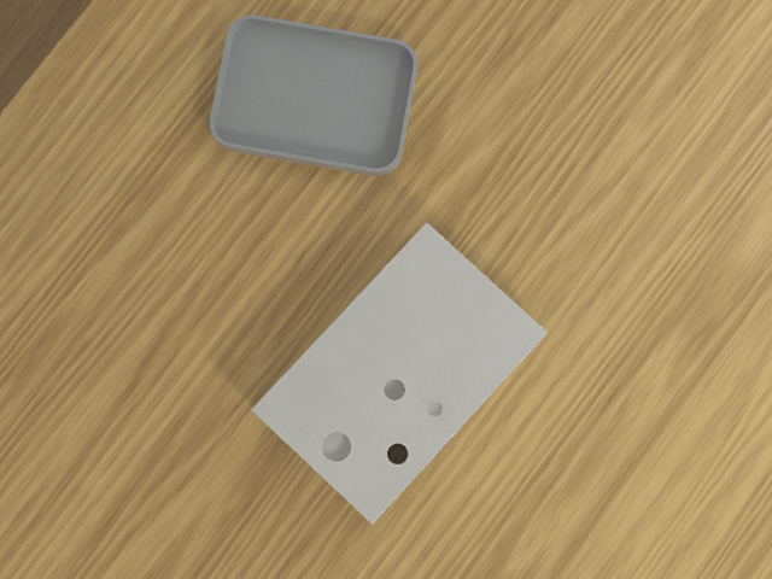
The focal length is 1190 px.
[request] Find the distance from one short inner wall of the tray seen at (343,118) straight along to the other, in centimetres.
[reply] 13.3 cm.
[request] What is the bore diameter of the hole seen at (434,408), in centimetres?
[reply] 1.0 cm.
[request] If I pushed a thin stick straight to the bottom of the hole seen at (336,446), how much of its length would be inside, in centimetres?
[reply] 0.7 cm.
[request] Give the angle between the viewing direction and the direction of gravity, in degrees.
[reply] 7 deg.
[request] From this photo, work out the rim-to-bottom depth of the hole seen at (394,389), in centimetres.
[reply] 0.8 cm.
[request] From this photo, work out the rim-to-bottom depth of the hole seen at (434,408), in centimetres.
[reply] 0.3 cm.
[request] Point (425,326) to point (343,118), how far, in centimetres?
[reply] 16.7 cm.
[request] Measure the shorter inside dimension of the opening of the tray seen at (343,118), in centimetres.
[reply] 9.3 cm.
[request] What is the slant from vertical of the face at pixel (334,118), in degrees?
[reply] 90 deg.
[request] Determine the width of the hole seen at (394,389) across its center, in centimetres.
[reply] 1.4 cm.
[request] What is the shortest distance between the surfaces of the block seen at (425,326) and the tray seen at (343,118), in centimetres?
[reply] 4.9 cm.
